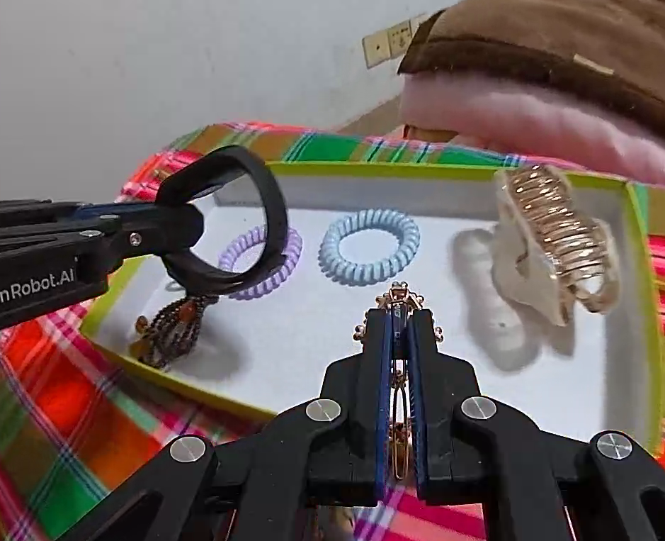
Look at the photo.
- Using depth, how far is the point at <607, 119> from the point at <275, 249>? Round it.
- Straight line: 30 centimeters.
- Using depth, how far is the point at <625, 405> from the point at <500, 374>? Round it.
- Straight line: 6 centimeters.
- Using depth, how far is the point at <355, 267> from the point at <24, 194>? Round it.
- Straight line: 86 centimeters.
- Depth estimate for the point at <24, 194>, please. Round it.
- Looks like 75 centimeters.
